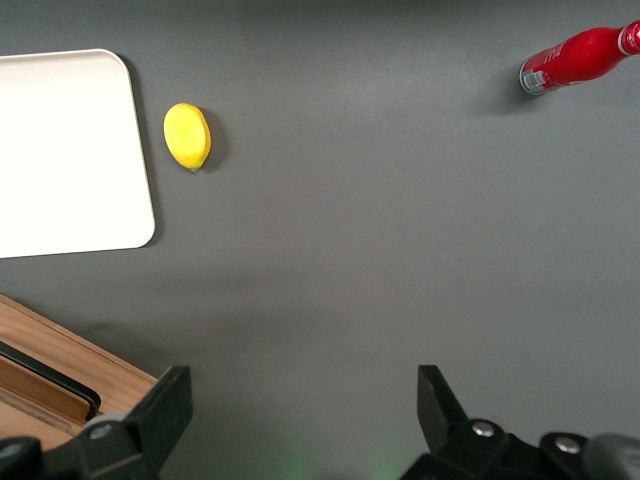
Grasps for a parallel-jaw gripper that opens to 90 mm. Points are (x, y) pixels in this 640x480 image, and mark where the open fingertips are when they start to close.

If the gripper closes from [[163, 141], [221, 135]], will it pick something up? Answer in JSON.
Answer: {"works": true}

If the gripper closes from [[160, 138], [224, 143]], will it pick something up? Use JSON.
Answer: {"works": true}

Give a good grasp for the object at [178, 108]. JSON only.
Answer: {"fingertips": [[179, 166], [204, 106]]}

